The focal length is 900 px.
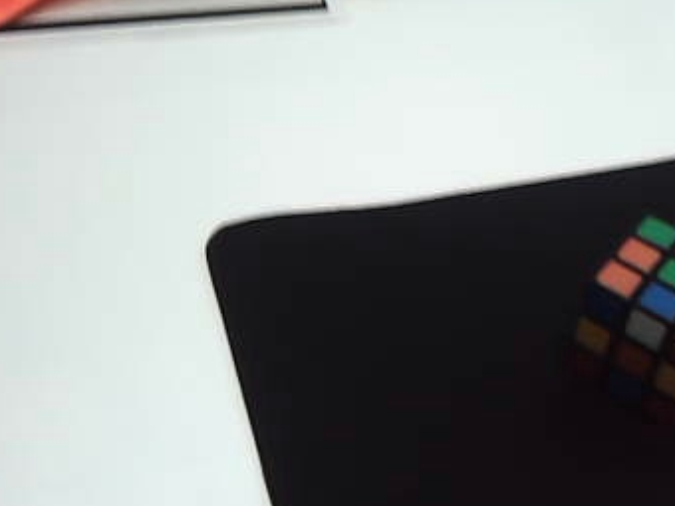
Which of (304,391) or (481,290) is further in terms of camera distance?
(481,290)

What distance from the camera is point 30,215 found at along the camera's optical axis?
46.9 centimetres

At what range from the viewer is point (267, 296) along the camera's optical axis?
1.415ft

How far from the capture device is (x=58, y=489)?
0.36 metres

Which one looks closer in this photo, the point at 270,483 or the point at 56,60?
the point at 270,483

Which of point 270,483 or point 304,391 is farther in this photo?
point 304,391

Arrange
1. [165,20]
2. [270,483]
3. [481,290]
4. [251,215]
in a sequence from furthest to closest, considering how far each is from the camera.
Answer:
[165,20], [251,215], [481,290], [270,483]

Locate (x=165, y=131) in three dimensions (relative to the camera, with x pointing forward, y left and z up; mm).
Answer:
(523, 98, 69)

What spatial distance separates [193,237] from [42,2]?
25.3cm

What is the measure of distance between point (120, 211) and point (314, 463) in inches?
7.14

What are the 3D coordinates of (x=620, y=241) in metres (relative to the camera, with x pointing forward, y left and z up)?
(0.470, -0.150, 0.006)

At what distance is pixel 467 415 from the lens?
38.6cm

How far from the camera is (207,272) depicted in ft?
1.46

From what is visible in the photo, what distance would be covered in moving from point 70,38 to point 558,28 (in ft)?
1.08

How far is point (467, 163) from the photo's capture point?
0.52 meters

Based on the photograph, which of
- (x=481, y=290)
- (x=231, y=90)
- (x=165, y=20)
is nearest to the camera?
(x=481, y=290)

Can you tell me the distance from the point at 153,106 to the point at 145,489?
0.841 ft

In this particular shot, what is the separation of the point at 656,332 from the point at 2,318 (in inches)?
11.22

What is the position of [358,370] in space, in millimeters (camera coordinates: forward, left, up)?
(402, -9, -52)

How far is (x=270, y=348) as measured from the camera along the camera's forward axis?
0.41m

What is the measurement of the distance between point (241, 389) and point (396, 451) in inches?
2.87

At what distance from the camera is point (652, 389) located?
0.38m

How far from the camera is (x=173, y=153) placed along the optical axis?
50.9cm
